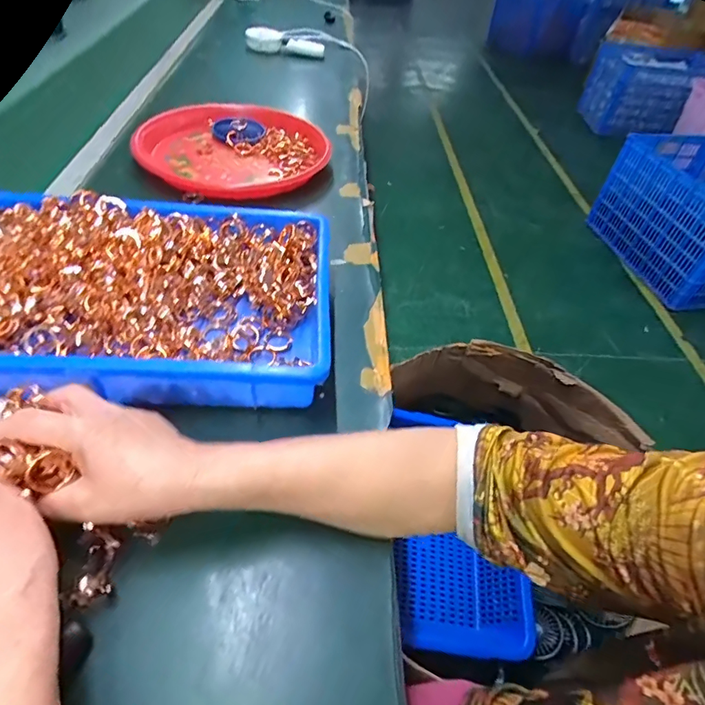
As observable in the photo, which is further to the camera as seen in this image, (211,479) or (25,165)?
(25,165)

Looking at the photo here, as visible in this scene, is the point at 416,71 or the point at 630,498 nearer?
the point at 630,498

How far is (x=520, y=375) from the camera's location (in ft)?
3.08

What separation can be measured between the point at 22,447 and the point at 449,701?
1.412 ft

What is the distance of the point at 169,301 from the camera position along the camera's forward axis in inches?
17.31

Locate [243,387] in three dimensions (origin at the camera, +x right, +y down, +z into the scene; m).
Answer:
(-0.089, 0.029, 0.372)

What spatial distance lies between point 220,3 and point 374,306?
3.841 ft

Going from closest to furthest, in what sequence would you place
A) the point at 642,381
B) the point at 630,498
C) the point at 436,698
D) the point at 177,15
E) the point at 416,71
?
the point at 630,498 < the point at 436,698 < the point at 177,15 < the point at 642,381 < the point at 416,71

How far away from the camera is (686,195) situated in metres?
1.89

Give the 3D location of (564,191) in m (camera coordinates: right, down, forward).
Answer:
(0.992, -0.754, 2.123)

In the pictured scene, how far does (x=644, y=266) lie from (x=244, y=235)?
1916 millimetres

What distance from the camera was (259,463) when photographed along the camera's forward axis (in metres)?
0.29

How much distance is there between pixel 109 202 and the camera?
475mm

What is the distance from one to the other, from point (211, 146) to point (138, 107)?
220 mm

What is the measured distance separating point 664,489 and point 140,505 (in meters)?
0.29

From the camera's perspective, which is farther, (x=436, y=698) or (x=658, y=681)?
(x=436, y=698)

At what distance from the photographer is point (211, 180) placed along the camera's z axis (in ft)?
2.11

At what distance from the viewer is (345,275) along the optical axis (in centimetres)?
54.3

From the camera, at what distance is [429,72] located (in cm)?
234.1

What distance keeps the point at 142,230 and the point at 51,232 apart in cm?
7.9

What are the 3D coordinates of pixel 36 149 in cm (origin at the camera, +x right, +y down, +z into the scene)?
(-71.8, -46.3, 103.4)

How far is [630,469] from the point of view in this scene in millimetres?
249

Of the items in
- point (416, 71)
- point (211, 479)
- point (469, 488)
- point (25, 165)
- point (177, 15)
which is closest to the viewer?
point (211, 479)
